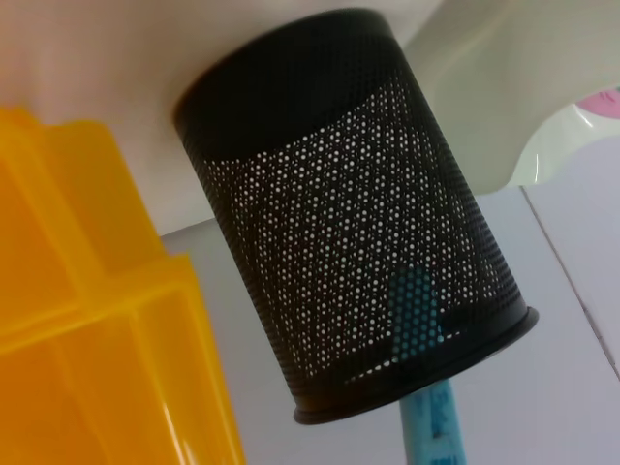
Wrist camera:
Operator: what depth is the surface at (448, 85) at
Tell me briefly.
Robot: About 24.5cm from the camera.
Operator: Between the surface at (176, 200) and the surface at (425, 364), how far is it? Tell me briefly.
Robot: approx 16.6cm
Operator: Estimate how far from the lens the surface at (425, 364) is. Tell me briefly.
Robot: Roughly 15.1cm from the viewpoint.
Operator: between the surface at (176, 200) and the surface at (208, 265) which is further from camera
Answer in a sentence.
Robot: It's the surface at (208, 265).
